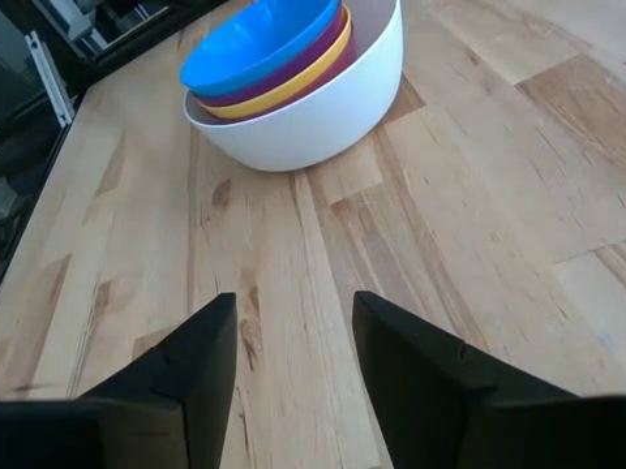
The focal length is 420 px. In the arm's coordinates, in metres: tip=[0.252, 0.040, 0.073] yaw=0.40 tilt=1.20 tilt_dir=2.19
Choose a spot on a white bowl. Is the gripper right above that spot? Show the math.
White bowl: at (295, 137)
Where the gripper would land: (397, 427)
Error right in the image: about -0.010 m
Error up in the image: about 0.150 m
Image right, in the arm's axes = (cos(yaw), sin(yaw)) = (cos(0.40), sin(0.40)) = (0.921, 0.389)
Image up, in the arm's axes = (-sin(yaw), cos(yaw)) = (-0.389, 0.921)
Move = error right * image right + error up * image up = -0.010 * (0.921, 0.389) + 0.150 * (-0.389, 0.921) = (-0.068, 0.134) m
Target = tip + move = (0.252, 0.040) + (-0.068, 0.134) = (0.184, 0.174) m
Length of the move = sqrt((-0.068)^2 + 0.134^2) = 0.150 m
Lined up (within 0.02 m)? 0.150 >= 0.02, so no
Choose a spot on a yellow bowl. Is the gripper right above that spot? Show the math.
Yellow bowl: at (260, 103)
Where the gripper would land: (397, 427)
Error right in the image: about -0.023 m
Error up in the image: about 0.165 m
Image right, in the arm's axes = (cos(yaw), sin(yaw)) = (cos(0.40), sin(0.40)) = (0.921, 0.389)
Image up, in the arm's axes = (-sin(yaw), cos(yaw)) = (-0.389, 0.921)
Move = error right * image right + error up * image up = -0.023 * (0.921, 0.389) + 0.165 * (-0.389, 0.921) = (-0.085, 0.143) m
Target = tip + move = (0.252, 0.040) + (-0.085, 0.143) = (0.167, 0.183) m
Length of the move = sqrt((-0.085)^2 + 0.143^2) = 0.166 m
Lined up (within 0.02 m)? 0.166 >= 0.02, so no
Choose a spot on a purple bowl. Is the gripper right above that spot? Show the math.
Purple bowl: at (326, 38)
Where the gripper would land: (397, 427)
Error right in the image: about 0.025 m, after correcting for the viewing angle (in raw pixels, the point is left of the landing spot)
Error up in the image: about 0.182 m
Image right, in the arm's axes = (cos(yaw), sin(yaw)) = (cos(0.40), sin(0.40)) = (0.921, 0.389)
Image up, in the arm's axes = (-sin(yaw), cos(yaw)) = (-0.389, 0.921)
Move = error right * image right + error up * image up = 0.025 * (0.921, 0.389) + 0.182 * (-0.389, 0.921) = (-0.048, 0.177) m
Target = tip + move = (0.252, 0.040) + (-0.048, 0.177) = (0.204, 0.217) m
Length of the move = sqrt((-0.048)^2 + 0.177^2) = 0.183 m
Lined up (within 0.02 m)? 0.183 >= 0.02, so no
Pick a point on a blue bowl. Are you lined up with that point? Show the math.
Blue bowl: at (274, 28)
Where the gripper would land: (397, 427)
Error right in the image: about -0.010 m
Error up in the image: about 0.272 m
Image right, in the arm's axes = (cos(yaw), sin(yaw)) = (cos(0.40), sin(0.40)) = (0.921, 0.389)
Image up, in the arm's axes = (-sin(yaw), cos(yaw)) = (-0.389, 0.921)
Move = error right * image right + error up * image up = -0.010 * (0.921, 0.389) + 0.272 * (-0.389, 0.921) = (-0.115, 0.247) m
Target = tip + move = (0.252, 0.040) + (-0.115, 0.247) = (0.137, 0.287) m
Length of the move = sqrt((-0.115)^2 + 0.247^2) = 0.272 m
Lined up (within 0.02 m)? 0.272 >= 0.02, so no
